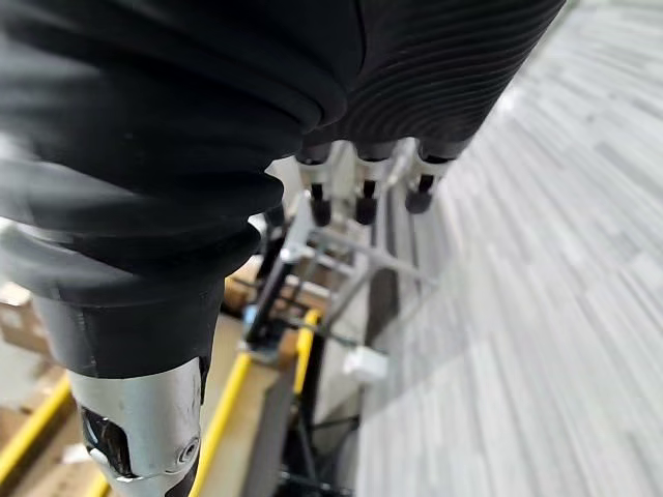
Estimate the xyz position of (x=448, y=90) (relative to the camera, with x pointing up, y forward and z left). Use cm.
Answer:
(4.3, 7.8, -3.1)

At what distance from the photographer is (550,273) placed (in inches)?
32.91

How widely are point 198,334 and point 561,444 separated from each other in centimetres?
85.9

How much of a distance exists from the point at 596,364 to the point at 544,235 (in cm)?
39.8

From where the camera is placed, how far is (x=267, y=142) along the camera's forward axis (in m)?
0.054

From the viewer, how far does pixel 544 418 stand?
699 millimetres

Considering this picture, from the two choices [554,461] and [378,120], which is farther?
[554,461]

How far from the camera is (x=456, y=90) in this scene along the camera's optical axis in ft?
0.257

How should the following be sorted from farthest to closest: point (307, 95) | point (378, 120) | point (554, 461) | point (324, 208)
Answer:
1. point (554, 461)
2. point (324, 208)
3. point (378, 120)
4. point (307, 95)

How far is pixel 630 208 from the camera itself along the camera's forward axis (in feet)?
2.314

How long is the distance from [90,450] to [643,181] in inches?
40.72

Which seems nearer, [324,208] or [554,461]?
[324,208]

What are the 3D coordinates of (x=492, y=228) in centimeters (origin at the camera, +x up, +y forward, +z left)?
(12.1, 113.3, -61.6)

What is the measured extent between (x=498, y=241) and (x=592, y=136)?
0.384 meters

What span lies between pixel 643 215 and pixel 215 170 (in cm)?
95.2

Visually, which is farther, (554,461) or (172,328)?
(554,461)

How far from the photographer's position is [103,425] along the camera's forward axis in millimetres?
64

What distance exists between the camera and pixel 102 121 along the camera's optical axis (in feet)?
0.126

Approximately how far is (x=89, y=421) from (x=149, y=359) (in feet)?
0.068

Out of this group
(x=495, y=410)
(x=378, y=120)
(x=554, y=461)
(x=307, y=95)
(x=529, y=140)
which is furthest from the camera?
(x=529, y=140)

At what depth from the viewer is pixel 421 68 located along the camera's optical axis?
0.228 feet

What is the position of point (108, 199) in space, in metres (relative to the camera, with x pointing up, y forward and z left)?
(0.008, 0.042, 0.029)

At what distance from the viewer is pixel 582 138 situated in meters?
0.907
